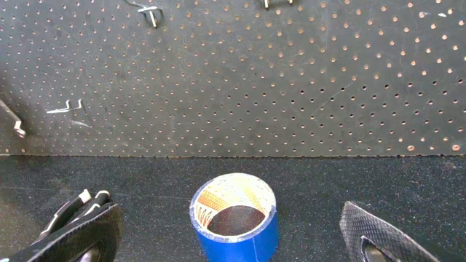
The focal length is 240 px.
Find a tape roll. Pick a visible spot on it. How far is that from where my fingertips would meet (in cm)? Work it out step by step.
Where the fingertips would meet: at (232, 206), depth ≈ 9.9 cm
Tape roll: at (234, 199), depth ≈ 29.7 cm
Forward = object depth - fingertip depth = 29.7 - 9.9 = 19.8 cm
Right of the fingertips ≈ 0.3 cm
Down from the fingertips ≈ 5.2 cm
Straight-line distance = √(forward² + right² + down²) = √(19.8² + 0.3² + 5.2²) = 20.5 cm
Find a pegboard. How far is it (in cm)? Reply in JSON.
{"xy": [311, 78], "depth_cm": 31.0}
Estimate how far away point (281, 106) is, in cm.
33.7
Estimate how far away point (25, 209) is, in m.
0.363
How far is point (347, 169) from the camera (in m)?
0.330
